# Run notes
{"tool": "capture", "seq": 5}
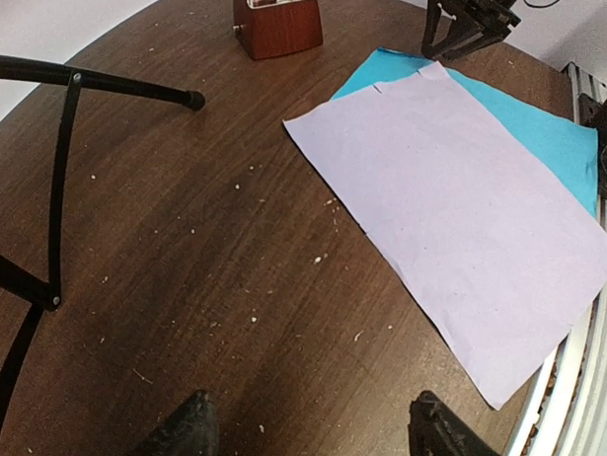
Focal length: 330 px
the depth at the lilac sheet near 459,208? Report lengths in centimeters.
From the lens, the lilac sheet near 459,208 is about 25.3cm away.
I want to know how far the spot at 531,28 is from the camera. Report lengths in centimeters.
The z-distance from the camera to the spot at 531,28 is 39.3cm.
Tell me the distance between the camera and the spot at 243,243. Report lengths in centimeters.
The spot at 243,243 lies at roughly 24.2cm from the camera.
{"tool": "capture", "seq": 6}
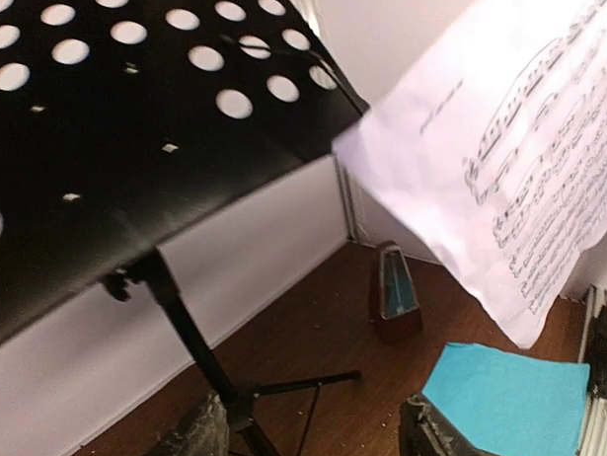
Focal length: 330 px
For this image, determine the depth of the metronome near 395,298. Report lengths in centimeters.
From the viewpoint of this photo, the metronome near 395,298 is 61.1cm away.
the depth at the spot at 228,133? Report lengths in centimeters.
The distance from the camera to the spot at 228,133 is 19.8cm.
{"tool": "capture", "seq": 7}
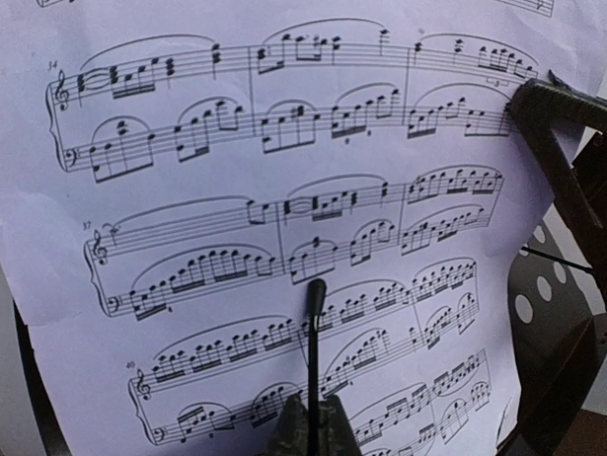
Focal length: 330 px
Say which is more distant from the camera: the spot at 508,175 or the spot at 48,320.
Given the spot at 508,175 and the spot at 48,320, the farther one from the lens is the spot at 508,175.
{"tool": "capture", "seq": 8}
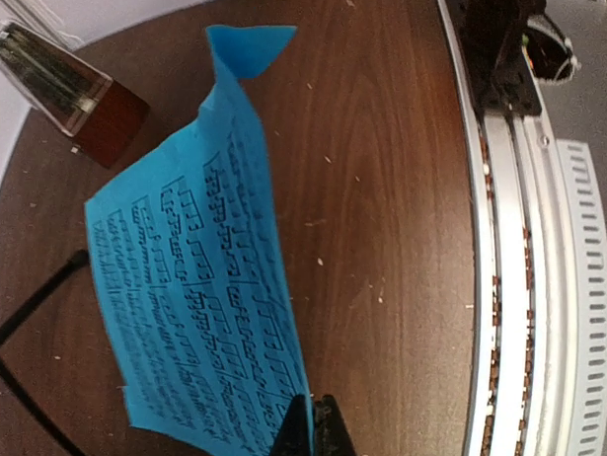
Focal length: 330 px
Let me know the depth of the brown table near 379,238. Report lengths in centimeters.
Along the camera's viewing axis, the brown table near 379,238 is 25.3cm out.
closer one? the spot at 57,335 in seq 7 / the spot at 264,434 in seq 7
Of the spot at 57,335 in seq 7 and the spot at 264,434 in seq 7, the one in front from the camera's view is the spot at 57,335 in seq 7.
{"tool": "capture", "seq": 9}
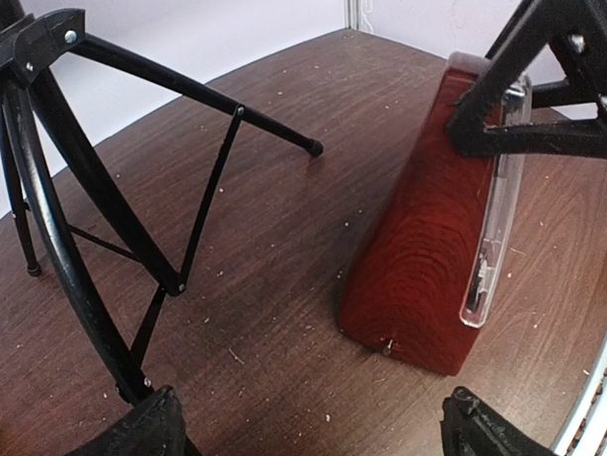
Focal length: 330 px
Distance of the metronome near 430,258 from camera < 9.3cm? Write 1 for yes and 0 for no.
0
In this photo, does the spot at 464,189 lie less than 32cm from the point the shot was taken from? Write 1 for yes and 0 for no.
1
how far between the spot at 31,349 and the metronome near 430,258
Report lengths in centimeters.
The direct distance between the spot at 31,349 and the metronome near 430,258 works out to 39.8cm.
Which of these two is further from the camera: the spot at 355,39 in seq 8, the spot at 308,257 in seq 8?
As for the spot at 355,39 in seq 8 and the spot at 308,257 in seq 8, the farther away is the spot at 355,39 in seq 8.
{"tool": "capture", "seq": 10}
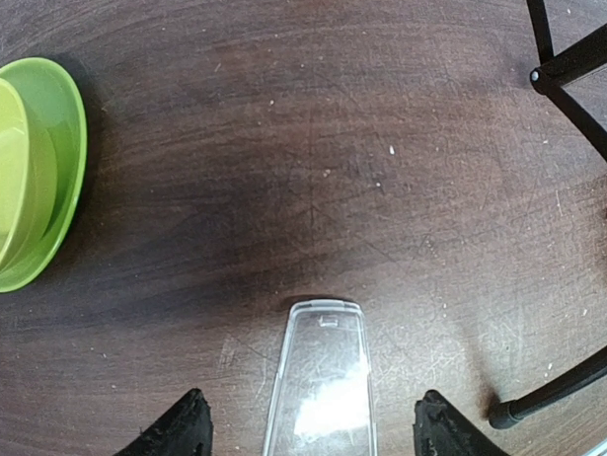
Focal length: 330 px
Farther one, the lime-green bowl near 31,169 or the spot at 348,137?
Of the lime-green bowl near 31,169 and the spot at 348,137, the more remote from the camera is the spot at 348,137.
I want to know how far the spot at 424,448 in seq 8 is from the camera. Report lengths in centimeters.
The estimated depth of the spot at 424,448 in seq 8 from the camera is 19.7cm.
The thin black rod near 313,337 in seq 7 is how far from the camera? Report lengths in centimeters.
Judging by eye, the thin black rod near 313,337 in seq 7 is 10.7cm from the camera.
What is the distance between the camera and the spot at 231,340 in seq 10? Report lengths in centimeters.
In camera coordinates, the spot at 231,340 in seq 10 has a depth of 17.0cm.
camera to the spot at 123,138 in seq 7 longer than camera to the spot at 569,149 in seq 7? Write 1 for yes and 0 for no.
0
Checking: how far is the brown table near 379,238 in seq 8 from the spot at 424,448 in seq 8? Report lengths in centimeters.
distance from the brown table near 379,238 in seq 8 to the spot at 424,448 in seq 8 is roughly 16.8cm
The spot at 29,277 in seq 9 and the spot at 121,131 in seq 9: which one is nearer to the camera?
From the camera's viewpoint, the closer of the spot at 29,277 in seq 9 and the spot at 121,131 in seq 9 is the spot at 29,277 in seq 9.
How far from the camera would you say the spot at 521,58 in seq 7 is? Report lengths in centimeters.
The spot at 521,58 in seq 7 lies at roughly 8.7cm from the camera.
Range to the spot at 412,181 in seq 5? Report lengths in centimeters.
Along the camera's viewing axis, the spot at 412,181 in seq 5 is 26.5cm out.
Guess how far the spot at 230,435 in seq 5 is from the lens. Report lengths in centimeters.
Along the camera's viewing axis, the spot at 230,435 in seq 5 is 17.7cm out.
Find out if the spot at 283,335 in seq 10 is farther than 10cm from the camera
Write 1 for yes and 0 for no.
1
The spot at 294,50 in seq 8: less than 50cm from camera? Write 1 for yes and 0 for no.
1
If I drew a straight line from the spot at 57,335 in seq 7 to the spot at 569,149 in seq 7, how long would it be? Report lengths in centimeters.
The spot at 57,335 in seq 7 and the spot at 569,149 in seq 7 are 19.2cm apart.
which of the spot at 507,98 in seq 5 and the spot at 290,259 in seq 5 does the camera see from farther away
Of the spot at 507,98 in seq 5 and the spot at 290,259 in seq 5, the one farther from the camera is the spot at 507,98 in seq 5.
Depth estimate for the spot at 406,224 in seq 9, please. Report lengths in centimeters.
The distance from the camera to the spot at 406,224 in seq 9 is 17.8cm.
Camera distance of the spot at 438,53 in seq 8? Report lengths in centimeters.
The camera sees the spot at 438,53 in seq 8 at a depth of 29.5cm.
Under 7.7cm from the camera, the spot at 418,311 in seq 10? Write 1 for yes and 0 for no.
0
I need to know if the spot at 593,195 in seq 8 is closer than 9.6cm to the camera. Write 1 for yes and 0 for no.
0
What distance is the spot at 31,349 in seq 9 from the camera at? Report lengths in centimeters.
The estimated depth of the spot at 31,349 in seq 9 from the camera is 26.3cm.
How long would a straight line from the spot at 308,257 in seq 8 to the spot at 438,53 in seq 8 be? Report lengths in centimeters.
The spot at 308,257 in seq 8 and the spot at 438,53 in seq 8 are 24.9cm apart.
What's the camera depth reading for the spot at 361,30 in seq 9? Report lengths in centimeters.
Along the camera's viewing axis, the spot at 361,30 in seq 9 is 74.5cm out.
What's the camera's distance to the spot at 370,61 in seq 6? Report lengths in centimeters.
The camera is separated from the spot at 370,61 in seq 6 by 74.9cm.
